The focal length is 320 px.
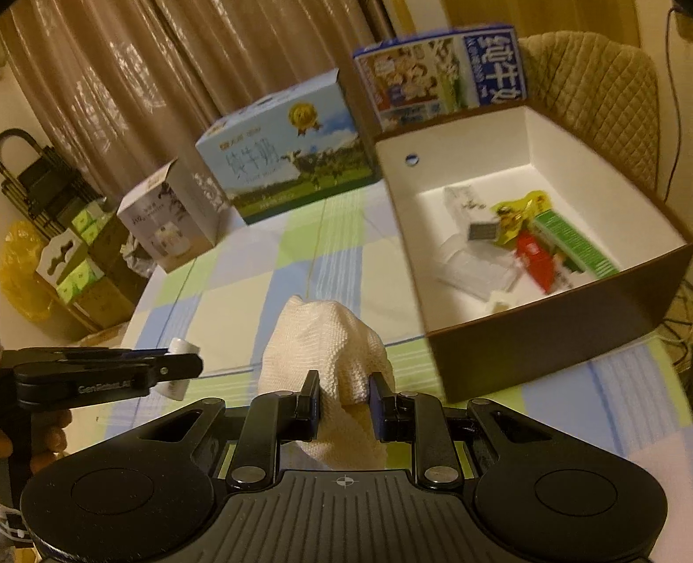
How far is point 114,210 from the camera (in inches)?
46.64

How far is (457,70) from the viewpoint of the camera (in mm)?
442

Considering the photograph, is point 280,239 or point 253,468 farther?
point 280,239

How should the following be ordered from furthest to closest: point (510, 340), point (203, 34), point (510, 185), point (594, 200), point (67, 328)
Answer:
point (67, 328)
point (203, 34)
point (510, 185)
point (594, 200)
point (510, 340)

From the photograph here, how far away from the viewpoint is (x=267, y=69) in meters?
1.199

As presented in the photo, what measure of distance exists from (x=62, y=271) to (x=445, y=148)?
57.87 inches

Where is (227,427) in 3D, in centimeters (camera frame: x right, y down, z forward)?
(-3.3, 4.1, 8.2)

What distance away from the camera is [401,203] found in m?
0.495

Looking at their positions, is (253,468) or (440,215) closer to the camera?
(253,468)

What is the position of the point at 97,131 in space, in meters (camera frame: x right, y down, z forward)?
(-1.327, -0.832, 1.258)

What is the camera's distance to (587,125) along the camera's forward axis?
19.35 inches

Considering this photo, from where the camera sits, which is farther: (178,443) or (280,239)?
(280,239)

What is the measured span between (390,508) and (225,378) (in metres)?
0.391

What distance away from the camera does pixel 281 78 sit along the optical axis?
49.14 inches

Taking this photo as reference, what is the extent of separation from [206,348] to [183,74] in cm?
132.9

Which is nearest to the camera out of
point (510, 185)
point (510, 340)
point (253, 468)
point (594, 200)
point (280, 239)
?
point (253, 468)

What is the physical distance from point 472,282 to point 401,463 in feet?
0.692

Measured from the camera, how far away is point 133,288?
1133 millimetres

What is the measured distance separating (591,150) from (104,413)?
80.6 centimetres

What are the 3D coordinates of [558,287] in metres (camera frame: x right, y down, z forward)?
(0.225, 0.003, 0.298)

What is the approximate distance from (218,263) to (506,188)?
51.4 centimetres

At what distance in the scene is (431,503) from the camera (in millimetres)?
47

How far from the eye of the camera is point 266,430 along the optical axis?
7.1 cm
